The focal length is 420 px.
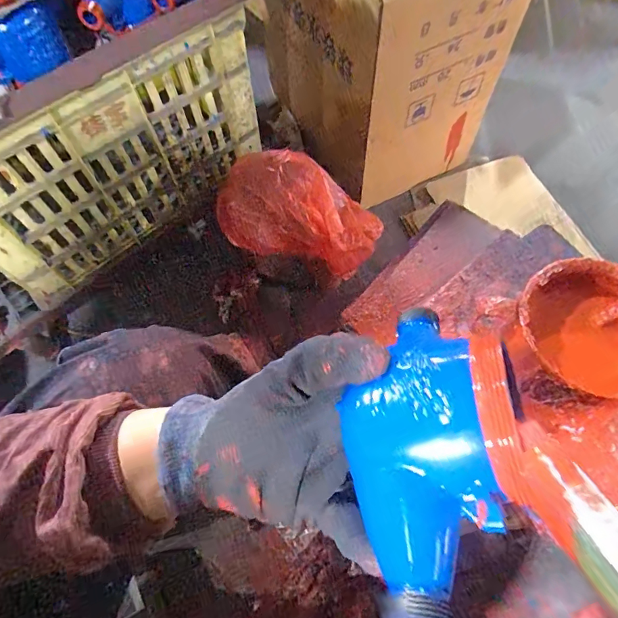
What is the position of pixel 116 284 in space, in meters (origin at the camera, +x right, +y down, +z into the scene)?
(-0.356, -0.046, 0.780)

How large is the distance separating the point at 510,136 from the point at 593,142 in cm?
21.7

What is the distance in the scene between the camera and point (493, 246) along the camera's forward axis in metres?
0.538

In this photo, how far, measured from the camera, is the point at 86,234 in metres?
0.677

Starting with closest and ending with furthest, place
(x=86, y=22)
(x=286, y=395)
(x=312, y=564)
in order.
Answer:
1. (x=286, y=395)
2. (x=86, y=22)
3. (x=312, y=564)

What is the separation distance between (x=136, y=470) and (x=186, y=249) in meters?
0.662

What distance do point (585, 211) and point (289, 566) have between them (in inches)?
44.93

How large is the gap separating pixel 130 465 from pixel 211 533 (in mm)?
504

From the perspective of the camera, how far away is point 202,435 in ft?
0.709

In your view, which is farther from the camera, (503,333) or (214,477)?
(503,333)

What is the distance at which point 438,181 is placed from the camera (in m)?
1.022

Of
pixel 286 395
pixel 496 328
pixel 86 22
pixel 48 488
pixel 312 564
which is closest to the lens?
pixel 286 395

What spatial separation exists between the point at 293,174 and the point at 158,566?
0.627m

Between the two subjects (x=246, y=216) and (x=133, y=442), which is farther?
(x=246, y=216)

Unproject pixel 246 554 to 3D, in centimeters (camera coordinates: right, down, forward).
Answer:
(-9.7, 38.2, 65.6)

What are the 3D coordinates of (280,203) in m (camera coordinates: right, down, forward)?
(-0.042, -0.159, 0.632)

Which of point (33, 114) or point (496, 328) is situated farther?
point (33, 114)

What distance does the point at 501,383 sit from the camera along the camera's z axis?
7.18 inches

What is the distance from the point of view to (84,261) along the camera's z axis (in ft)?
2.320

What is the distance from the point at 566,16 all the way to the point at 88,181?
1613mm

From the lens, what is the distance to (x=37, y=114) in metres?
0.490

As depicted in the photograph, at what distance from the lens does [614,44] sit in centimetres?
107.0

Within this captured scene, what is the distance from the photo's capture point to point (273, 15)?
794 mm
